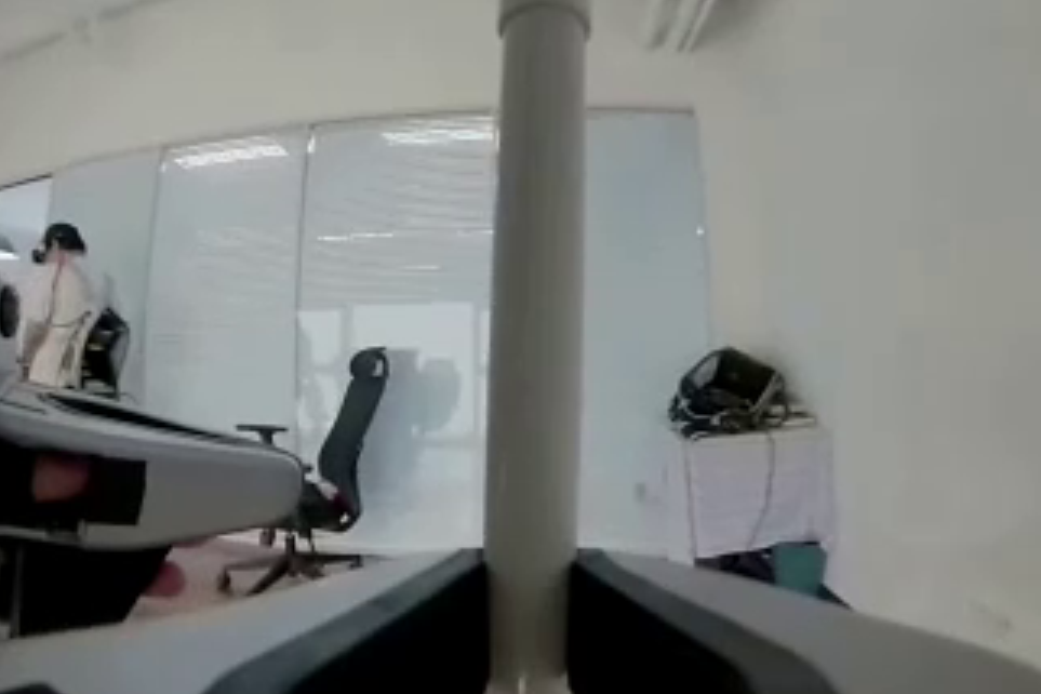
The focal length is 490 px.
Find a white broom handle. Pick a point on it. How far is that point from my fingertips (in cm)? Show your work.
Where the fingertips would meet: pixel (509, 546), depth ≈ 10.7 cm
White broom handle: pixel (536, 147), depth ≈ 10.0 cm
Ahead = object depth - fingertip depth = 10.0 - 10.7 = -0.7 cm
Right of the fingertips ≈ 0.6 cm
Down from the fingertips ≈ -8.9 cm
Straight-line distance = sqrt(ahead^2 + right^2 + down^2) = sqrt((-0.7)^2 + 0.6^2 + (-8.9)^2) = 8.9 cm
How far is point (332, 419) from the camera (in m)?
2.43
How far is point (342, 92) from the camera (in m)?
2.57
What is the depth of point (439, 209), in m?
2.50
